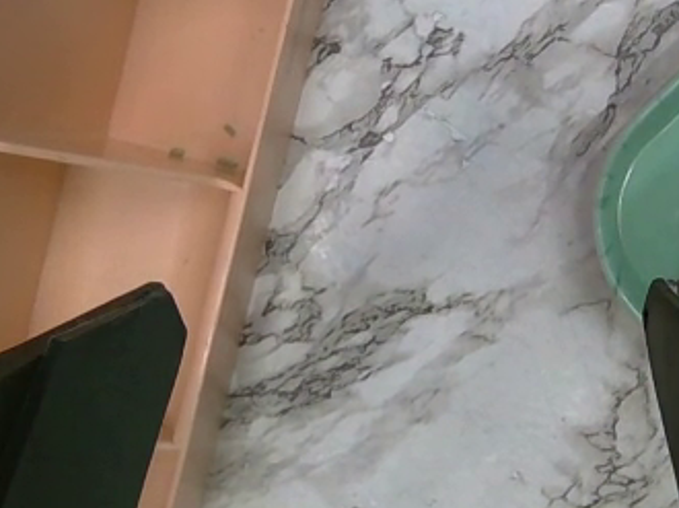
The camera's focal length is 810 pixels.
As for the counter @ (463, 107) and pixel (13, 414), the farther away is the counter @ (463, 107).
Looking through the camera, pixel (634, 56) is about 10.2 inches away.
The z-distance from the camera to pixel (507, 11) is 10.3 inches.
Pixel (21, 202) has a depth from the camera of 9.6 inches.
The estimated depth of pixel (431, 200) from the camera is 10.8 inches.
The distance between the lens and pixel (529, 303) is 10.7 inches.
